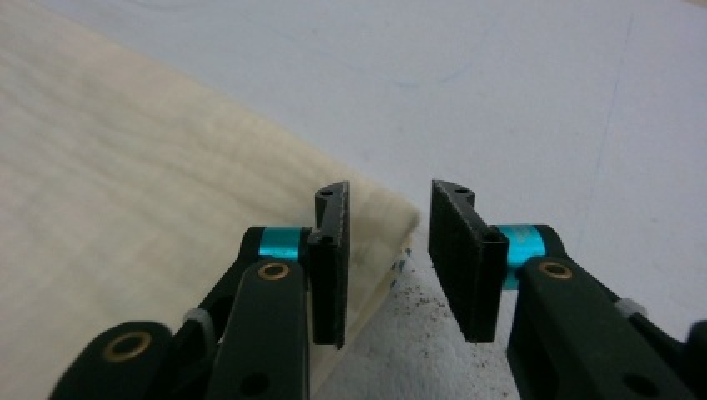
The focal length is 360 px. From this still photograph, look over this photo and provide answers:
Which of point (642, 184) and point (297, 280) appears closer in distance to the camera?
point (297, 280)

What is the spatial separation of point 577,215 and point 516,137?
0.04 meters

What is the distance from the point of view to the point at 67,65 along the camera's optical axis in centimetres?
13.7

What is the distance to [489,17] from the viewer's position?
0.21m

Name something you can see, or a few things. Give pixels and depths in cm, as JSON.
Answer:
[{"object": "cloth", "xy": [125, 207], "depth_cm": 11.6}]

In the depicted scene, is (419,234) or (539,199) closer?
(419,234)

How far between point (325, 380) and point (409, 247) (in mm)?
50

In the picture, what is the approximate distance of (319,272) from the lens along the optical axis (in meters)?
0.07

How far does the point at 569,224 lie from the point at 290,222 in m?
0.11

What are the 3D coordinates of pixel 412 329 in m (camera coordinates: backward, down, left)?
(-0.110, 0.040, -0.018)

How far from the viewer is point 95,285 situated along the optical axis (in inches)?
4.11

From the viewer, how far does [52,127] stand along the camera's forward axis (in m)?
0.13

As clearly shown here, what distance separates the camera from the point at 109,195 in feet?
0.39

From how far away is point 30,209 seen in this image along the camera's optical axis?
115 mm

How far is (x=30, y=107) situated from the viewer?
0.13 metres

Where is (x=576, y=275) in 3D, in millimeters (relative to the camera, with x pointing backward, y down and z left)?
(-65, 14, -40)

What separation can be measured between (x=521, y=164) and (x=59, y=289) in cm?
16.7

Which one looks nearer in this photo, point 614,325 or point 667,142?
point 614,325
